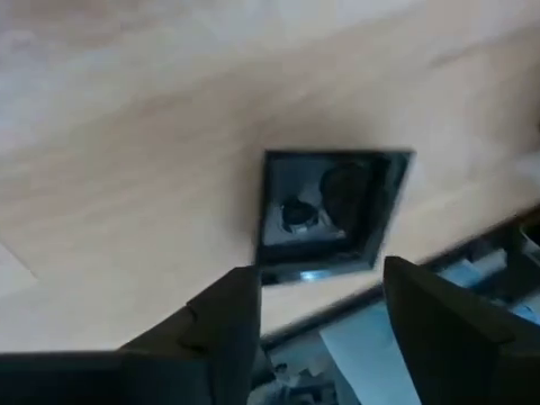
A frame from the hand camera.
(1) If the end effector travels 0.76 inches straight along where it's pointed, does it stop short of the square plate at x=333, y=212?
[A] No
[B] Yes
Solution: B
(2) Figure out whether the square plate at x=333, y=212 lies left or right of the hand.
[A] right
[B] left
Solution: A
